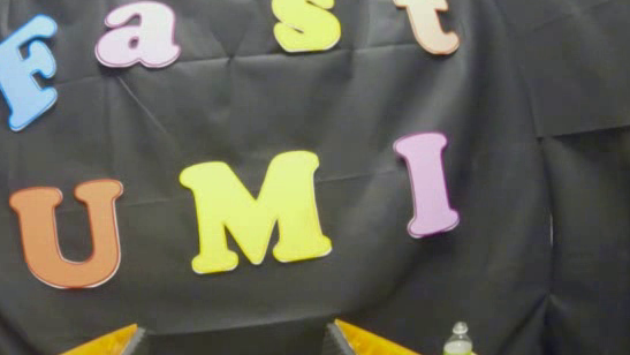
<question>What's the camera depth reading for the spot at pixel column 385, row 171? Use a full sentence.</question>
<answer>The distance from the camera to the spot at pixel column 385, row 171 is 1.009 m.</answer>
<question>What's the camera depth reading for the spot at pixel column 349, row 50? Use a full sentence.</question>
<answer>The distance from the camera to the spot at pixel column 349, row 50 is 1.042 m.</answer>
<question>What's the camera depth reading for the spot at pixel column 491, row 166? Use a full sentence.</question>
<answer>The distance from the camera to the spot at pixel column 491, row 166 is 1.089 m.</answer>
